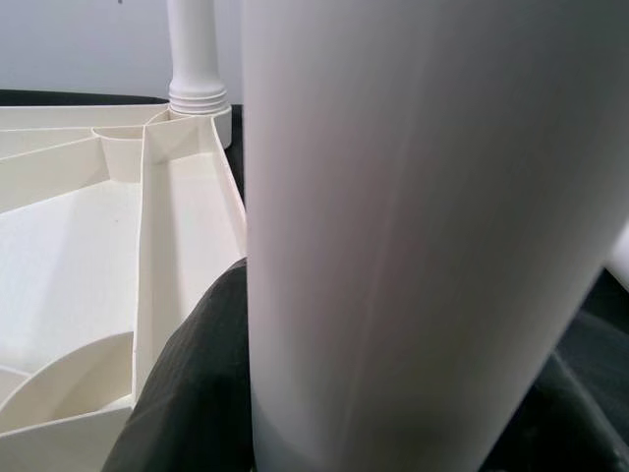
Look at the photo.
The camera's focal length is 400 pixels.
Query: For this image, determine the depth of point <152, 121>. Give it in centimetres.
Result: roughly 38.3 centimetres
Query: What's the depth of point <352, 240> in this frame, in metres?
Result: roughly 0.053 metres
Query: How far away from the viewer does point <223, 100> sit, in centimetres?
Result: roughly 38.6 centimetres
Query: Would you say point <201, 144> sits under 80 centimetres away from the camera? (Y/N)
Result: Y
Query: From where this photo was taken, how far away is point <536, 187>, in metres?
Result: roughly 0.046 metres
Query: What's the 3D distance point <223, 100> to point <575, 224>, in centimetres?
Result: roughly 38.0 centimetres
